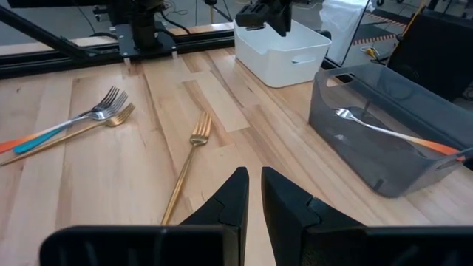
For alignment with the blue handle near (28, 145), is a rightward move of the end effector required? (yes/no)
no
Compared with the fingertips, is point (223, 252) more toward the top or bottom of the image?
Point (223, 252) is nearer the bottom of the image than the fingertips.
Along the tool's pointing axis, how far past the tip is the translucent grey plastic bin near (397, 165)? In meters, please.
Approx. 0.145 m.
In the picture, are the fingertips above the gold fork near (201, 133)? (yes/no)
No.
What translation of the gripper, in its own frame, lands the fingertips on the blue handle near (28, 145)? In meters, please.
Go 0.305 m left, 0.078 m down and 0.215 m forward.
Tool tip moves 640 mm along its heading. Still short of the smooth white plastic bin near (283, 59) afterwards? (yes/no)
no
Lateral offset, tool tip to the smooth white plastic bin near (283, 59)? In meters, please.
That's 0.078 m right.
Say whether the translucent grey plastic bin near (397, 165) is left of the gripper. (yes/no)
no
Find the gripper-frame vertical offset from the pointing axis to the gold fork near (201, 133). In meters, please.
The up/down move of the end effector in its own frame that lines it up with the gold fork near (201, 133) is 0.073 m down.
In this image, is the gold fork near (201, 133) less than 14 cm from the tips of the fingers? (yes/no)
no
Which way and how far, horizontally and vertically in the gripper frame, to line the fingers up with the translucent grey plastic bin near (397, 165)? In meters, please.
Go 0.175 m right and 0.073 m down.
